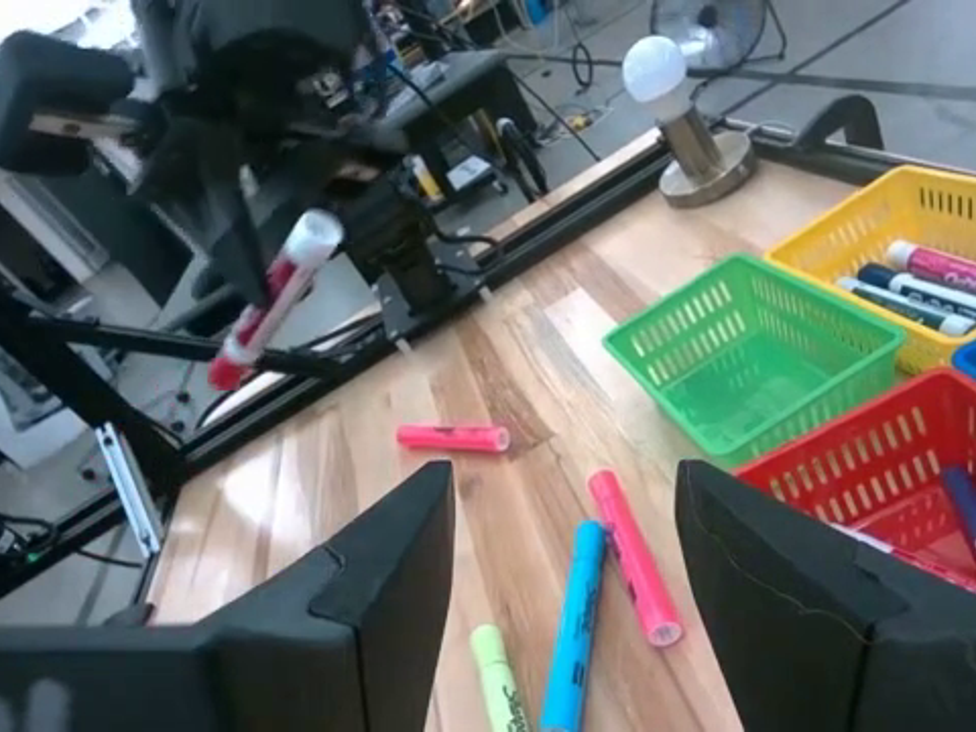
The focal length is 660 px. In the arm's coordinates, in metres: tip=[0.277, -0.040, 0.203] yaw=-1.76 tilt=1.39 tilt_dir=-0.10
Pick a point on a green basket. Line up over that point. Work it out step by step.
Green basket: at (751, 352)
Going straight down, the gripper lands: below the picture
Gap right in the picture ~ 0.073 m
Gap up in the picture ~ 0.302 m
Picture right, in the arm's axes = (cos(yaw), sin(yaw)) = (cos(-1.76), sin(-1.76)) = (-0.188, -0.982)
Picture up, in the arm's axes = (-sin(yaw), cos(yaw)) = (0.982, -0.188)
Move = gap right * picture right + gap up * picture up = 0.073 * (-0.188, -0.982) + 0.302 * (0.982, -0.188) = (0.283, -0.128) m
New position = tip + move = (0.277, -0.040) + (0.283, -0.128) = (0.560, -0.168) m
Distance to move = sqrt(0.283**2 + (-0.128)**2) = 0.311 m
Lined up already (within 0.02 m)? 0.311 >= 0.02, so no
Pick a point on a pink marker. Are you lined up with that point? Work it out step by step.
Pink marker: at (655, 611)
Going straight down, the gripper lands: below the picture
Gap right in the picture ~ -0.028 m
Gap up in the picture ~ 0.125 m
Picture right, in the arm's axes = (cos(yaw), sin(yaw)) = (cos(-1.76), sin(-1.76)) = (-0.188, -0.982)
Picture up, in the arm's axes = (-sin(yaw), cos(yaw)) = (0.982, -0.188)
Move = gap right * picture right + gap up * picture up = -0.028 * (-0.188, -0.982) + 0.125 * (0.982, -0.188) = (0.128, 0.004) m
New position = tip + move = (0.277, -0.040) + (0.128, 0.004) = (0.405, -0.036) m
Distance to move = sqrt(0.128**2 + 0.004**2) = 0.128 m
Lined up (within 0.02 m)? 0.128 >= 0.02, so no
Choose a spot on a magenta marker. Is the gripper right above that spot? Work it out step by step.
Magenta marker: at (940, 267)
Going straight down, the gripper lands: below the picture
Gap right in the picture ~ 0.189 m
Gap up in the picture ~ 0.282 m
Picture right, in the arm's axes = (cos(yaw), sin(yaw)) = (cos(-1.76), sin(-1.76)) = (-0.188, -0.982)
Picture up, in the arm's axes = (-sin(yaw), cos(yaw)) = (0.982, -0.188)
Move = gap right * picture right + gap up * picture up = 0.189 * (-0.188, -0.982) + 0.282 * (0.982, -0.188) = (0.241, -0.239) m
New position = tip + move = (0.277, -0.040) + (0.241, -0.239) = (0.518, -0.279) m
Distance to move = sqrt(0.241**2 + (-0.239)**2) = 0.339 m
Lined up (within 0.02 m)? 0.339 >= 0.02, so no
